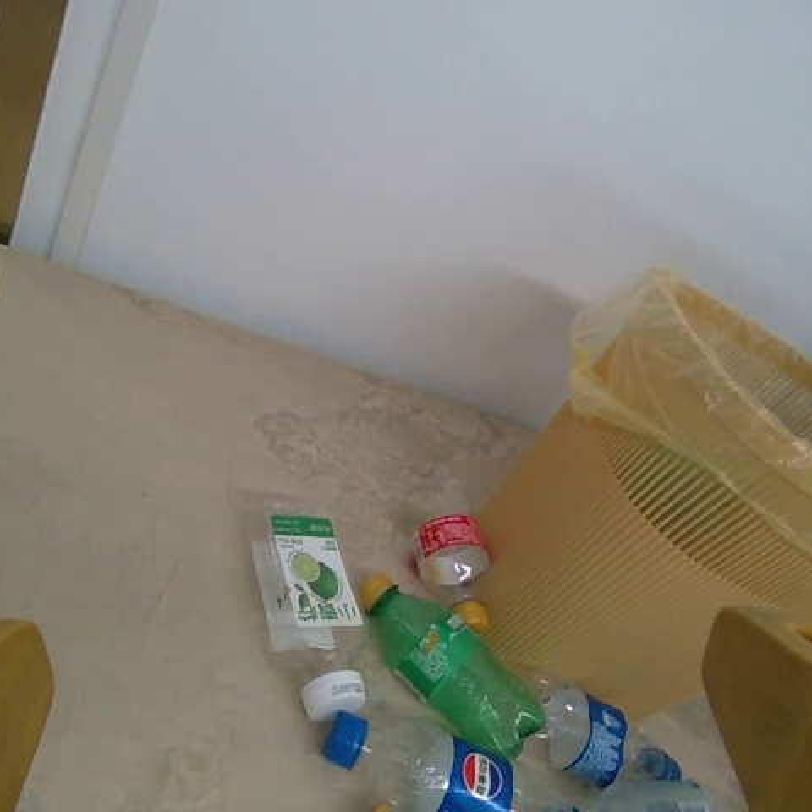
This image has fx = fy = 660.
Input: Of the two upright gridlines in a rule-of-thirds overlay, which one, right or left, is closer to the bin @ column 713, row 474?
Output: right
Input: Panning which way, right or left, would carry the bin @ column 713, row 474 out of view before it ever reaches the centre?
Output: left
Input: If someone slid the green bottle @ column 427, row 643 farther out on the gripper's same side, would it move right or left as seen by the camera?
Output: right
